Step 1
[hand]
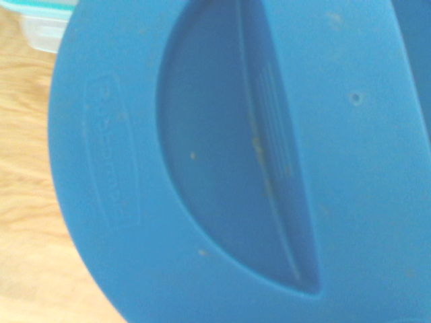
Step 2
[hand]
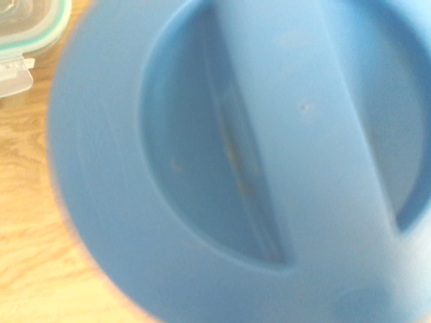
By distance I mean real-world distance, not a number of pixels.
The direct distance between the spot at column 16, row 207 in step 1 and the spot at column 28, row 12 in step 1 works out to 0.16 meters.
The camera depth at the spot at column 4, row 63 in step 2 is 0.29 meters.
